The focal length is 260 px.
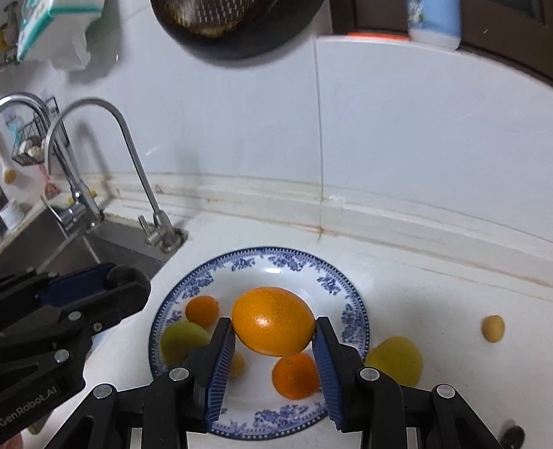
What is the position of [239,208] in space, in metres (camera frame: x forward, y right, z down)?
(0.398, -0.056, -0.025)

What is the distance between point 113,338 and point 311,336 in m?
0.263

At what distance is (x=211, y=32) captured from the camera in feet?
0.723

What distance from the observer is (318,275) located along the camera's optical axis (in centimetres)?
28.1

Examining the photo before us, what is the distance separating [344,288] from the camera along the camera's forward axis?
26.0 centimetres

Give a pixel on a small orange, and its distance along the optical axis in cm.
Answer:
[294, 376], 17.3 cm

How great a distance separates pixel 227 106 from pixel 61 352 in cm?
32.0

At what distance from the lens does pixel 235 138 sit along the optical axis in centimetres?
34.2

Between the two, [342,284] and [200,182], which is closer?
[342,284]

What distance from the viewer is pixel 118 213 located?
0.488 meters

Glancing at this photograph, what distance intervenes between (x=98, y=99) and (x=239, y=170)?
0.220 m

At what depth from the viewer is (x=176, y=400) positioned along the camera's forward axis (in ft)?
0.195

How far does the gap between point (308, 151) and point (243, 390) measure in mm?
268

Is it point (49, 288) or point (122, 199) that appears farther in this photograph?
point (122, 199)

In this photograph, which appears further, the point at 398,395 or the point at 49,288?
the point at 49,288

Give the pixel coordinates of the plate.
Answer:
[348, 301]

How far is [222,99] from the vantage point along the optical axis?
1.019 ft

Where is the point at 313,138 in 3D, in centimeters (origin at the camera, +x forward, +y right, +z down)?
(29.8, 4.4, -10.2)

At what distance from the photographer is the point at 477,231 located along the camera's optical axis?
0.848ft
